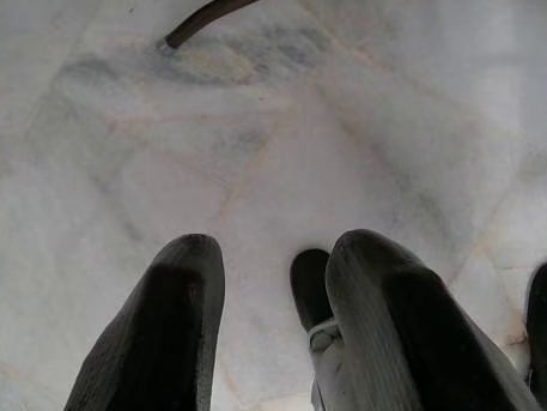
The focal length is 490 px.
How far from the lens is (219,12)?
0.609 m

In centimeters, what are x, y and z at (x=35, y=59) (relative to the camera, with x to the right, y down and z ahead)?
(-36.4, -22.3, 72.5)

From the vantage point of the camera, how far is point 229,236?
0.677 meters

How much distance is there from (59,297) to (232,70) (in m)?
0.412

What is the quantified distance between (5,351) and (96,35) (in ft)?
1.593

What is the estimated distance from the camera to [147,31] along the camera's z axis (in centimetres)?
71.1

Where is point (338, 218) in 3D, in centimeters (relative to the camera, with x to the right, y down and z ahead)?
(8.8, 1.9, 67.1)

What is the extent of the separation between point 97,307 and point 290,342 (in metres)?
0.278

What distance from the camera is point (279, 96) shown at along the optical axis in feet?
2.263

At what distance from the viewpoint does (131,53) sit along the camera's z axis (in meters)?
0.710

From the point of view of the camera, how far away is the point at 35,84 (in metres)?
0.719

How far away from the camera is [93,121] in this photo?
70.4 centimetres

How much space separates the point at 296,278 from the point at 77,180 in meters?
0.348

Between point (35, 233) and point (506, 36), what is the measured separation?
0.718 metres

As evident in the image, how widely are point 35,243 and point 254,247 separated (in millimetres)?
323

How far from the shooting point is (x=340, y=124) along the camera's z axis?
0.682 m

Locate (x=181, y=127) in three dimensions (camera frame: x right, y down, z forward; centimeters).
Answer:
(-13.2, -11.1, 69.4)

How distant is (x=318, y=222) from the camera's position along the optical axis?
2.206 ft
